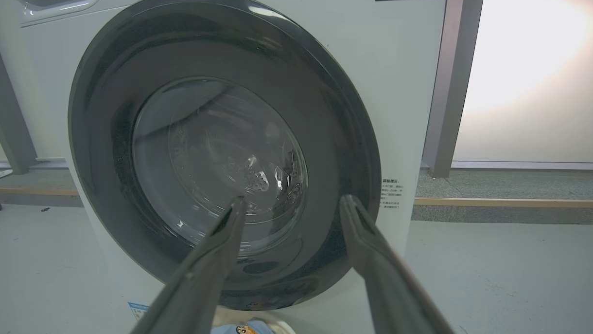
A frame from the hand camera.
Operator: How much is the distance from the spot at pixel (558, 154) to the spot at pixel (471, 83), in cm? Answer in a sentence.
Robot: Measured point to point, the spot at pixel (558, 154) and the spot at pixel (471, 83) are 66.1 cm apart.
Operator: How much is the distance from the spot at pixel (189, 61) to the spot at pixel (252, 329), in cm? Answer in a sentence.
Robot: Measured point to point, the spot at pixel (189, 61) and the spot at pixel (252, 329) are 43.2 cm apart.
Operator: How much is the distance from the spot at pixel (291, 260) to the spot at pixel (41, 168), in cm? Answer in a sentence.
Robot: Measured point to point, the spot at pixel (291, 260) and the spot at pixel (41, 168) are 210.5 cm apart.
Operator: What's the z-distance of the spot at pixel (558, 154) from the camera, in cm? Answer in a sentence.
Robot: The range from the camera to the spot at pixel (558, 154) is 123.6 cm.
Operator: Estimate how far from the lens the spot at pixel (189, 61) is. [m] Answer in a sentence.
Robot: Looking through the camera, the spot at pixel (189, 61) is about 0.302 m away.
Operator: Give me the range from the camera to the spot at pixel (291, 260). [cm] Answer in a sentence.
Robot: The spot at pixel (291, 260) appears at a camera distance of 37.5 cm.
